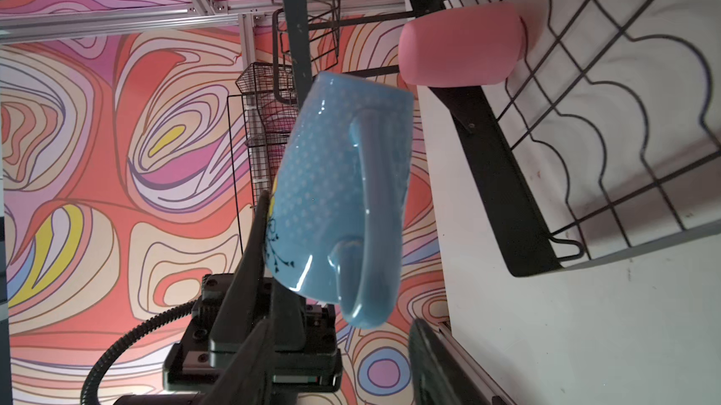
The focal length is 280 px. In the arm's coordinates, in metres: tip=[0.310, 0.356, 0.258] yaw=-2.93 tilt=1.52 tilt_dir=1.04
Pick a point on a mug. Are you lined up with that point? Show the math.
Mug: at (332, 184)
Spot straight below the gripper: right of the image
Gap right in the image ≈ -0.055 m
Gap up in the image ≈ -0.021 m
Image right, in the arm's axes = (cos(yaw), sin(yaw)) = (cos(-2.93), sin(-2.93)) = (-0.978, -0.210)
Image up, in the arm's axes = (-sin(yaw), cos(yaw)) = (0.210, -0.978)
Move = gap right · image right + gap up · image up = -0.055 · (-0.978, -0.210) + (-0.021) · (0.210, -0.978) = (0.049, 0.032) m
Goal = tip + move = (0.310, 0.356) + (0.049, 0.032) = (0.359, 0.388) m
Length of the move = √(0.049² + 0.032²) = 0.059 m
Lined up (within 0.02 m)? 0.059 ≥ 0.02, so no
